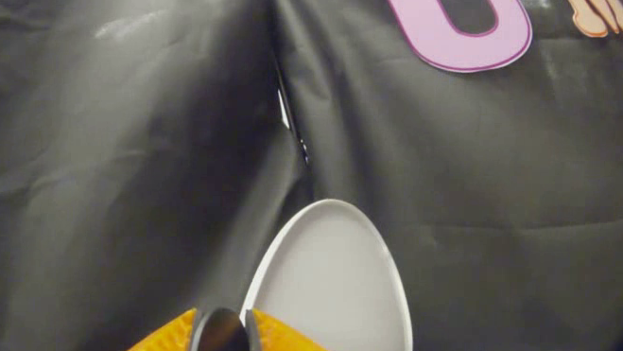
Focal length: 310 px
<question>how far apart the surface at (130, 187) and the surface at (197, 83)
1: 0.304m 2: 0.213m</question>
<answer>2: 0.213m</answer>
<question>The surface at (42, 292) closer than 0.5m to the lens?
1: Yes 2: No</question>
<answer>1: Yes</answer>
<question>What's the depth of the surface at (345, 123) in this frame?
1: 1.148m 2: 0.291m 3: 0.578m 4: 0.146m</question>
<answer>3: 0.578m</answer>
<question>Would you say the surface at (470, 84) lies more than 0.27m from where the camera is?
1: Yes 2: No</question>
<answer>1: Yes</answer>
<question>The surface at (197, 83) or the surface at (322, 65), which one's closer?
1: the surface at (322, 65) 2: the surface at (197, 83)</question>
<answer>2: the surface at (197, 83)</answer>
